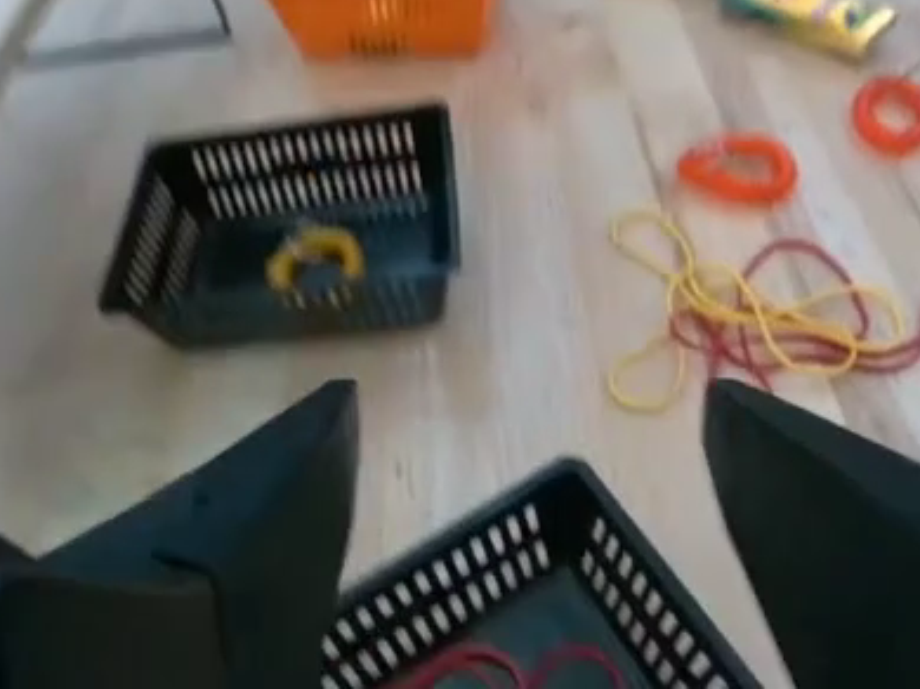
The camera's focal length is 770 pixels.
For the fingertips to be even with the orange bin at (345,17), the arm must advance 42.5cm.
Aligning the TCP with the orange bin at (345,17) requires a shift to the left.
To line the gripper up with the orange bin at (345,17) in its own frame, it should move 8.5cm to the left and 4.2cm up.
